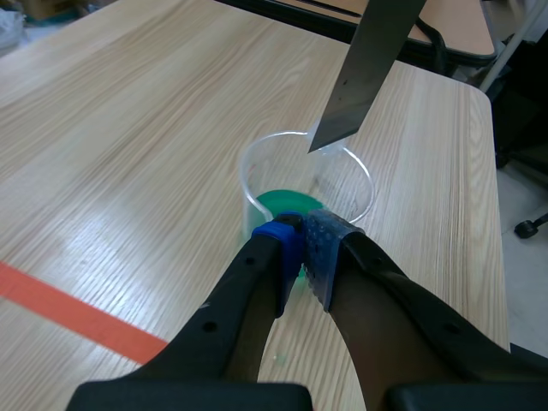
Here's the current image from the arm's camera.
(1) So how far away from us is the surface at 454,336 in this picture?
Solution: 64 millimeters
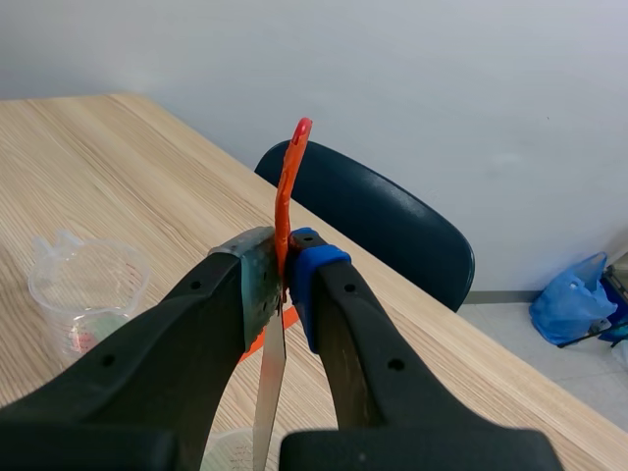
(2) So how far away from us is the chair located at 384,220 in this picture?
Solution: 651 millimeters
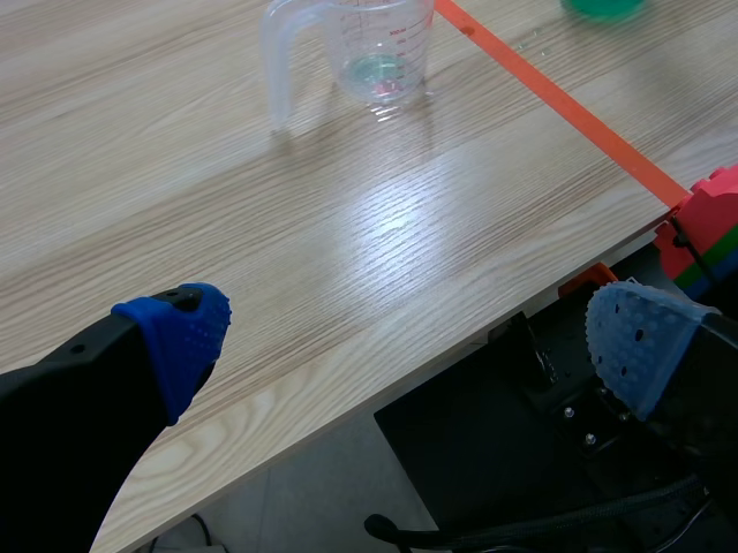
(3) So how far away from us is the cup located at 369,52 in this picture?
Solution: 311 millimeters
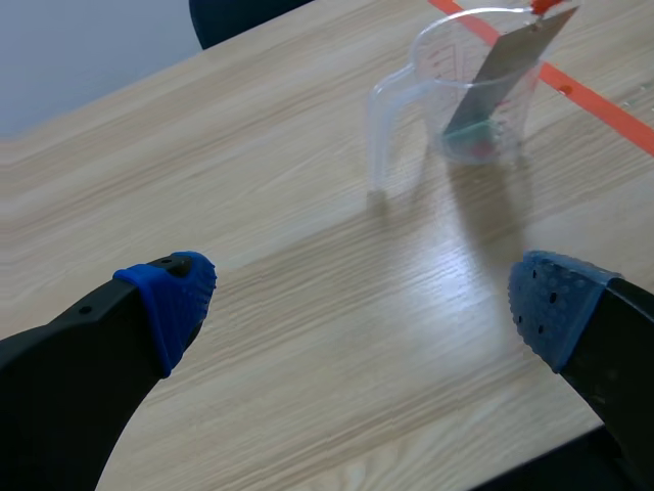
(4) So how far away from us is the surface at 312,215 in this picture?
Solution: 340 millimeters
